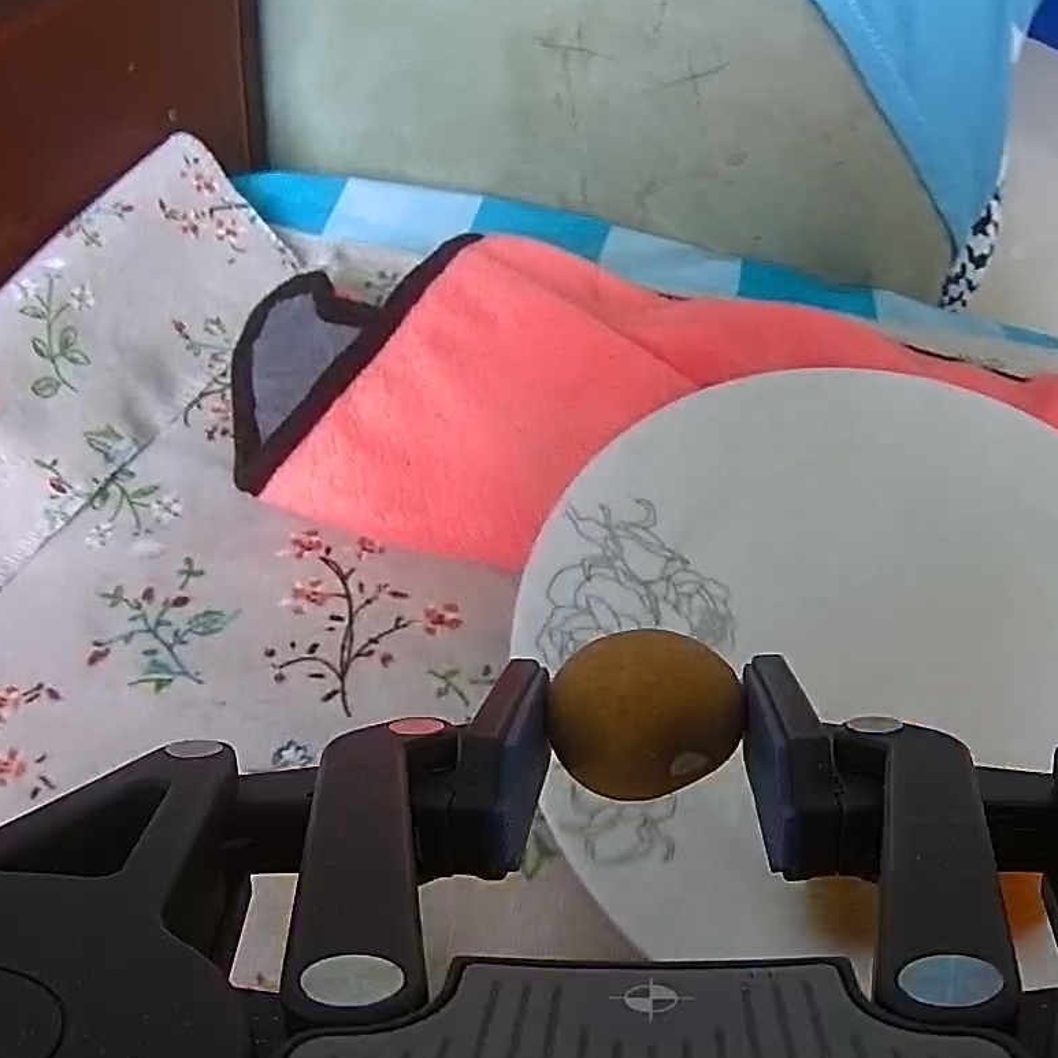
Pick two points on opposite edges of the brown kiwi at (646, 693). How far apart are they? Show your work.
Actual span ≈ 2.5 cm
Edge pixels: (646, 630), (646, 801)
Span in pixels = 801 - 630 = 171 px
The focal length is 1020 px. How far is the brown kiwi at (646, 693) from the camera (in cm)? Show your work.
Distance from the camera = focal length · actual span / span in pixels = 1020 · 2.5 / 171 = 14.9 cm
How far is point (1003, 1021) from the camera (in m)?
0.06
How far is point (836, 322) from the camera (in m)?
0.33
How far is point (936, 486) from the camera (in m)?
0.30
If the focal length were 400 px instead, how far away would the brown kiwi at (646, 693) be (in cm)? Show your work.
Distance from the camera = focal length · actual span / span in pixels = 400 · 2.5 / 171 = 5.8 cm
